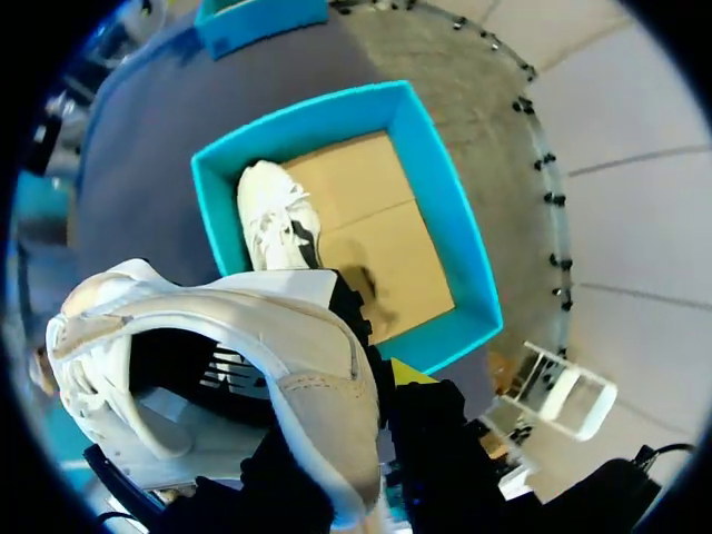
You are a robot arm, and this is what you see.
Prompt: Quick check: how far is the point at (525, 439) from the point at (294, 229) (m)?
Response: 2.63 m

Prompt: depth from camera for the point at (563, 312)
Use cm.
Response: 146 cm

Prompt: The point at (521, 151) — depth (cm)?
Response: 129 cm

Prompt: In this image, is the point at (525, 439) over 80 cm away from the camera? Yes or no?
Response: yes

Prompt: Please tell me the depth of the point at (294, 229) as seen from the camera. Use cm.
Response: 29 cm

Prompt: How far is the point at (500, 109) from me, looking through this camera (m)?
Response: 1.24 m

